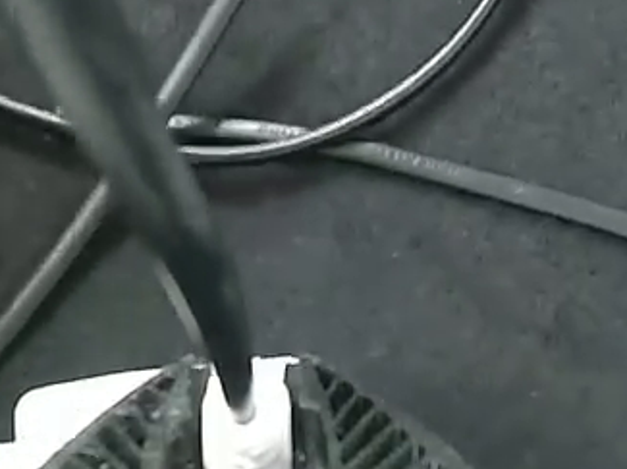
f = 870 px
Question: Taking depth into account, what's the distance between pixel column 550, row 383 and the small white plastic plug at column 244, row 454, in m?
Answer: ~0.071 metres

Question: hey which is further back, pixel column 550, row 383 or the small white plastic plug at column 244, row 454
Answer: It's pixel column 550, row 383.

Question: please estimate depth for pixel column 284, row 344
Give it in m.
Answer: Depth: 0.162 metres.

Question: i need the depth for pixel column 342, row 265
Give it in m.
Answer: Roughly 0.166 metres.

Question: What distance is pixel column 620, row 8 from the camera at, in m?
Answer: The camera is 0.181 metres from pixel column 620, row 8.

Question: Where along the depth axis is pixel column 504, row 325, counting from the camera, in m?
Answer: About 0.166 metres from the camera.

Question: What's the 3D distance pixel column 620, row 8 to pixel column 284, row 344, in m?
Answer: They're about 0.097 metres apart.

